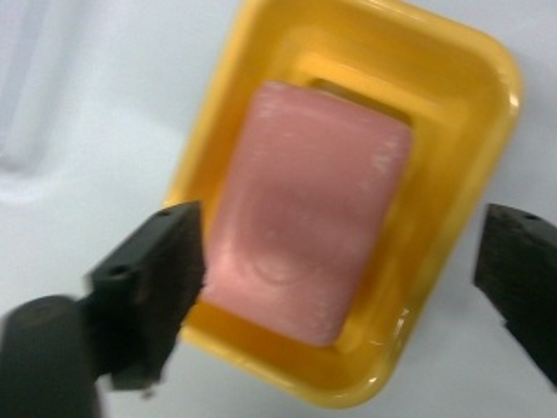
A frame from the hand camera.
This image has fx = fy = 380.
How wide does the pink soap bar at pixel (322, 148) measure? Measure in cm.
Approx. 5.0 cm
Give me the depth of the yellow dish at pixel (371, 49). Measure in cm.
Approx. 13.0 cm
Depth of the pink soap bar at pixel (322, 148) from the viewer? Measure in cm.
Approx. 11.5 cm
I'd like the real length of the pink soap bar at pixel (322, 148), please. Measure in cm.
Approx. 7.6 cm
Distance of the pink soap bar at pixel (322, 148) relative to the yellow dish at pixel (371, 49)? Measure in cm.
Approx. 4.3 cm
